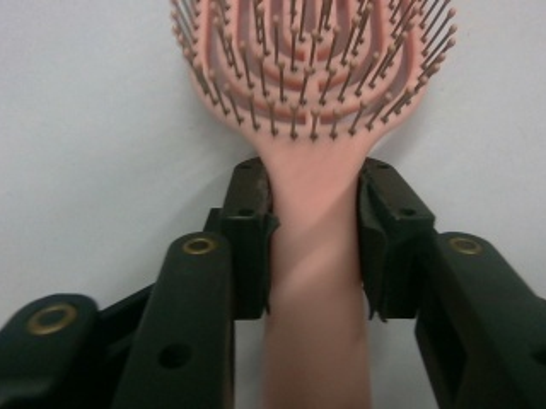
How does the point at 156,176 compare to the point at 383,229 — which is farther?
the point at 156,176

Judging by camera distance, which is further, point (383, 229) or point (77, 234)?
point (77, 234)

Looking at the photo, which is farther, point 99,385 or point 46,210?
point 46,210

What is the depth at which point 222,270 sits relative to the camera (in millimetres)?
69

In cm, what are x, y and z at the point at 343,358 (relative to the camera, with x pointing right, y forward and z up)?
(1.7, 8.6, -3.6)

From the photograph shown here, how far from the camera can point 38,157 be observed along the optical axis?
0.11m

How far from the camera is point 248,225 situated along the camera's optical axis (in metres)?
0.08

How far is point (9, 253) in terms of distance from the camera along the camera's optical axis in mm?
109

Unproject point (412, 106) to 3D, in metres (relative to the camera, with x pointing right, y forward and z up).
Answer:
(0.036, 0.094, 0.025)

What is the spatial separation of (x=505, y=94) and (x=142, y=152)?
0.371ft

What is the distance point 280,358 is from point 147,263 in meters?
0.05

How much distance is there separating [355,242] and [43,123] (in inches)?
3.93

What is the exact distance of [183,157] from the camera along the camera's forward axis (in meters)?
0.11

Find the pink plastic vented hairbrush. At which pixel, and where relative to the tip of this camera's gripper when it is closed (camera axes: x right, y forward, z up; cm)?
(313,94), offset (-0.4, -1.6, 3.0)

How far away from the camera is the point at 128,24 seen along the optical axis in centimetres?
12.0

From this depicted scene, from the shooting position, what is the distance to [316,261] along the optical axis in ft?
0.29

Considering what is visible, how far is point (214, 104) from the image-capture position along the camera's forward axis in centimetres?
9.7

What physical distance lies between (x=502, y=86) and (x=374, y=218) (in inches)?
2.69
